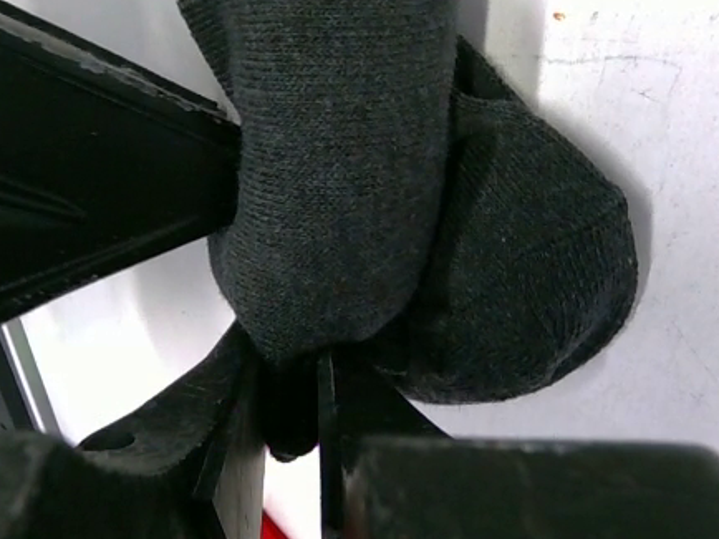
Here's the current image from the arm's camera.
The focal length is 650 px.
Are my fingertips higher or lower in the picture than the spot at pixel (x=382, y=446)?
higher
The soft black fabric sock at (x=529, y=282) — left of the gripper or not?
no
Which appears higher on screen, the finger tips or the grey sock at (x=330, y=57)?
the grey sock at (x=330, y=57)
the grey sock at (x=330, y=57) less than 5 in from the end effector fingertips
yes
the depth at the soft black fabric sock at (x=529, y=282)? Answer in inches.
approximately 4.4 in
